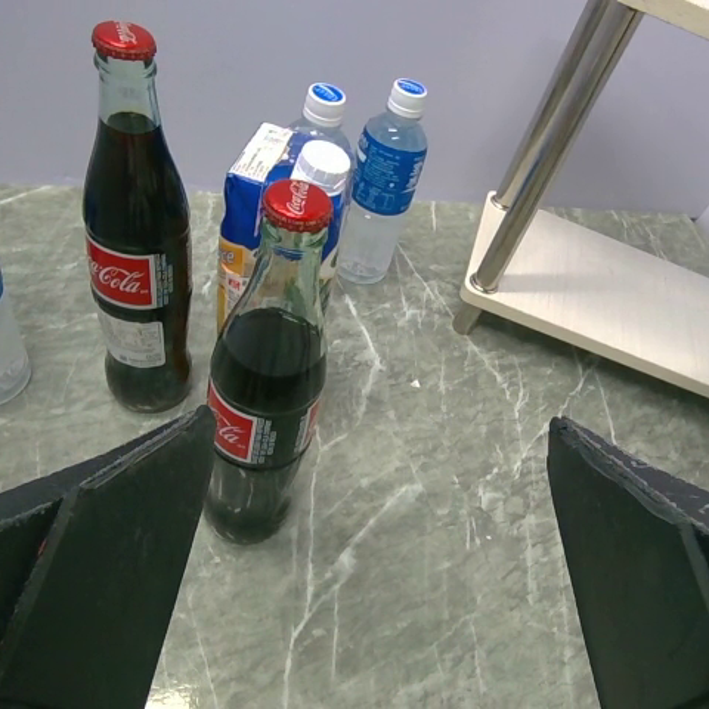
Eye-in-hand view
- To get the Coca-Cola bottle at (133, 192) farther from the gripper, should someone slide it left or right in the camera image?
- Left
- Which of the Coca-Cola bottle at (133, 192) or the red cap at (120, 40) leaves more empty space between itself and the top of the image?
- The Coca-Cola bottle
